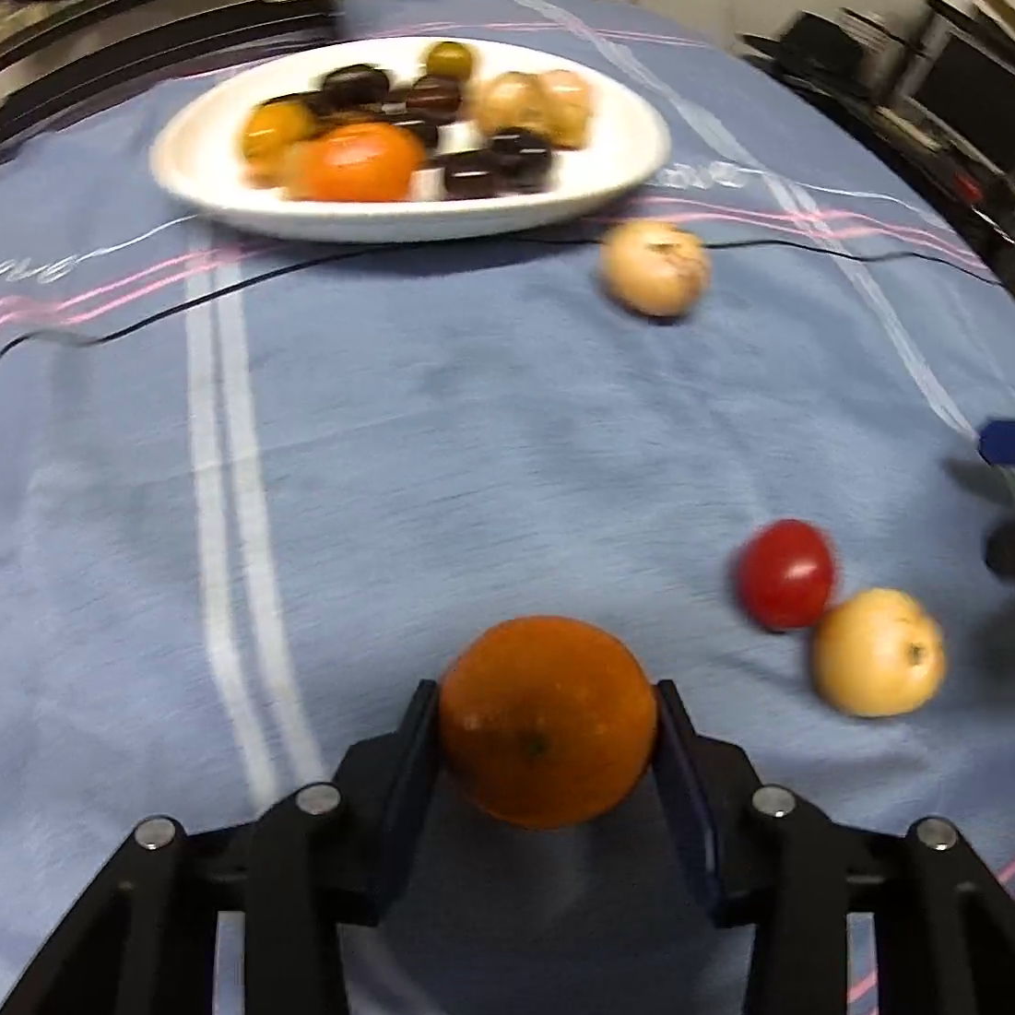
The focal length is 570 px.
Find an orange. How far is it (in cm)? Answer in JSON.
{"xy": [545, 718], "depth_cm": 9.8}
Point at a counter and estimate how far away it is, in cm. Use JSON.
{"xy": [453, 442], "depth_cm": 16.9}
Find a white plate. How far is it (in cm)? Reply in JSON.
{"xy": [618, 185], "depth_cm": 19.1}
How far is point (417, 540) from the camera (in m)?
0.152
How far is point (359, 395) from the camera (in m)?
0.171
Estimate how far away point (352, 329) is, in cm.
18.1
